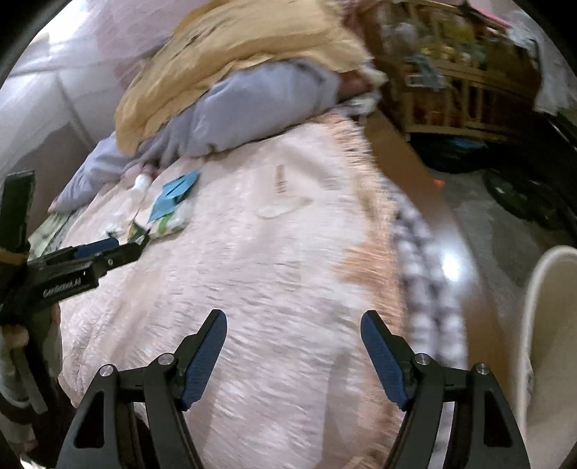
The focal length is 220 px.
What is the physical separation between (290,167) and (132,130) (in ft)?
1.67

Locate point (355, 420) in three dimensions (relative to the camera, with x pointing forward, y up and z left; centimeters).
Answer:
(9.5, -10.9, -4.0)

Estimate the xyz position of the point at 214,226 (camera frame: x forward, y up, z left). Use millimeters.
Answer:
(282, 11, 97)

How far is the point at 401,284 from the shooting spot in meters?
0.14

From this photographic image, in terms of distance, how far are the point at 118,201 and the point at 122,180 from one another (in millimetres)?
72

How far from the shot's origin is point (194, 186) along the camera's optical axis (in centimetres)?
39.9

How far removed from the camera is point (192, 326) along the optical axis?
176mm

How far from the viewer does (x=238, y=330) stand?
0.16 m

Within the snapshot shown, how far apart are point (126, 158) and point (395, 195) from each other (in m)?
0.72

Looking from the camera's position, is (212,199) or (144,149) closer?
(212,199)

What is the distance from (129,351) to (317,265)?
22.3 cm

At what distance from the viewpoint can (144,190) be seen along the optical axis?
449 millimetres

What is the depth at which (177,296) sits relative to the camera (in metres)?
0.21

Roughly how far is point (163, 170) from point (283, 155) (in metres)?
0.39

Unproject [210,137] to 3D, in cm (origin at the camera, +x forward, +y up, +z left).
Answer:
(34.7, 17.0, 13.4)

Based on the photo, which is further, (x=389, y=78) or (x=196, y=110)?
(x=389, y=78)

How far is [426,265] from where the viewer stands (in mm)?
138

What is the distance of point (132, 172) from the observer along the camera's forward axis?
52.6 cm

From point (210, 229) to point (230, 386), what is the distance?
0.20 metres

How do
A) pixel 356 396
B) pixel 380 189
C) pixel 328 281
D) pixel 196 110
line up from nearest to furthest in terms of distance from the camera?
1. pixel 356 396
2. pixel 328 281
3. pixel 380 189
4. pixel 196 110

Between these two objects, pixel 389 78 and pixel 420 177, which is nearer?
pixel 420 177

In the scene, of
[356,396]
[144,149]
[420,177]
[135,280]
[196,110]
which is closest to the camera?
[356,396]

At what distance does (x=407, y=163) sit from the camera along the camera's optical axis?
0.834 feet
